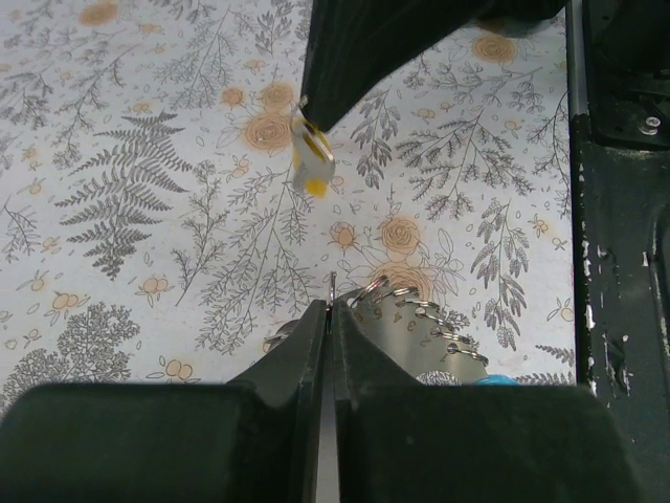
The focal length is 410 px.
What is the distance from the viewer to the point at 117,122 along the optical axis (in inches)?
13.59

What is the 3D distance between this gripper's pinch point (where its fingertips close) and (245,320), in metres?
0.121

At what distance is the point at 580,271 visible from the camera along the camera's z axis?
261mm

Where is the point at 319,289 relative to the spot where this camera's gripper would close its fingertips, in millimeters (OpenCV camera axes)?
(-8, 3, 114)

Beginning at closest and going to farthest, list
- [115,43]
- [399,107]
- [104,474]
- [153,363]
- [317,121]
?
1. [104,474]
2. [317,121]
3. [153,363]
4. [399,107]
5. [115,43]

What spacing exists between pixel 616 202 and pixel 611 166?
0.034 m

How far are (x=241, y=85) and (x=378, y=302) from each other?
0.779 ft

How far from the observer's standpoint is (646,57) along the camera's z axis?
0.314 metres

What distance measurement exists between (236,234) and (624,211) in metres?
0.271

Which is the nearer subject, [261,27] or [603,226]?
[603,226]

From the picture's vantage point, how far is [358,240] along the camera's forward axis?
28.0 centimetres

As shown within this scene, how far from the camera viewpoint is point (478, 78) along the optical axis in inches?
13.84

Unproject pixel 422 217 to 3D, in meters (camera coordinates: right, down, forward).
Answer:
(0.060, -0.028, 0.286)

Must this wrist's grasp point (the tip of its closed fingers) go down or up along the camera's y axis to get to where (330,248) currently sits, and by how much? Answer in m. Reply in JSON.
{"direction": "up", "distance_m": 0.024}

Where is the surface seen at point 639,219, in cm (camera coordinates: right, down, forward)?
(20.6, -2.5, 27.5)

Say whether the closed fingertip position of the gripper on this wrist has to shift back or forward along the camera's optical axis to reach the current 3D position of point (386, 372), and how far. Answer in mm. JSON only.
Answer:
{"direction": "back", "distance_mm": 65}

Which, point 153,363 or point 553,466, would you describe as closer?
point 553,466

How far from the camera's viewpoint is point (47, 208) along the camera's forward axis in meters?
0.305

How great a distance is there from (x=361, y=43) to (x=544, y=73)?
297mm

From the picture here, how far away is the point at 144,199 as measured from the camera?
0.998 feet

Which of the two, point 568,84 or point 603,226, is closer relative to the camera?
point 603,226

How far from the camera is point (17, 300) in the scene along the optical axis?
0.269 m

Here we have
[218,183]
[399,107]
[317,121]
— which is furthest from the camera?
[399,107]

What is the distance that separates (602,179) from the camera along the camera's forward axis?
0.293m

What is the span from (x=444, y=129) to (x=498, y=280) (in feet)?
0.442

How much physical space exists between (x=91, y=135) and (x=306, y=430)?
0.367 m

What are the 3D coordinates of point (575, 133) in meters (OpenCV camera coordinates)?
(0.186, -0.096, 0.316)
